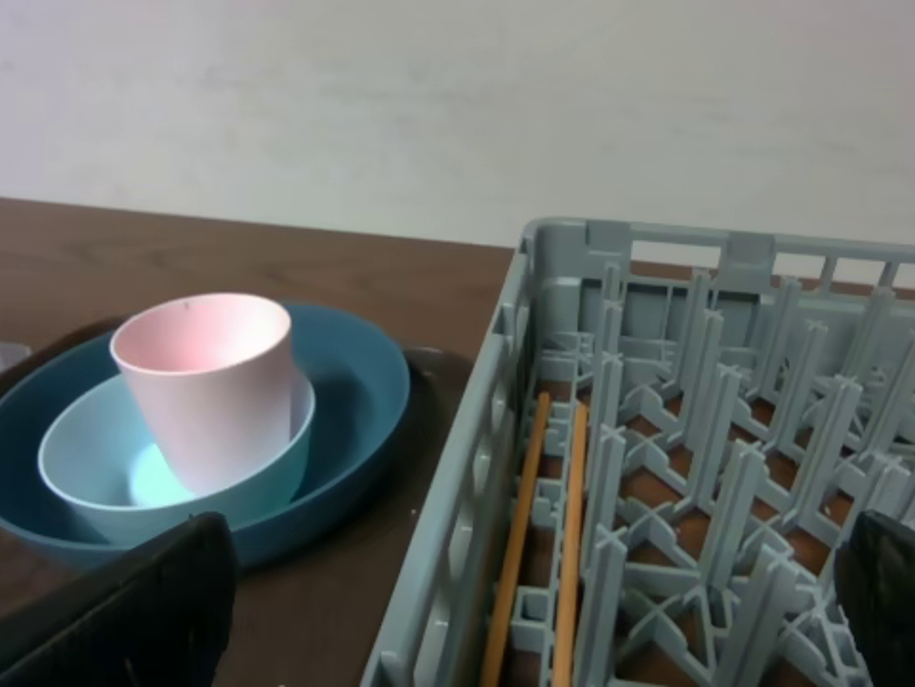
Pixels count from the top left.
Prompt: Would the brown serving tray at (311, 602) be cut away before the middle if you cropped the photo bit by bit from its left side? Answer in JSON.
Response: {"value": "yes"}

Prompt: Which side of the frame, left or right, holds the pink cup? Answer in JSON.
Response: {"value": "left"}

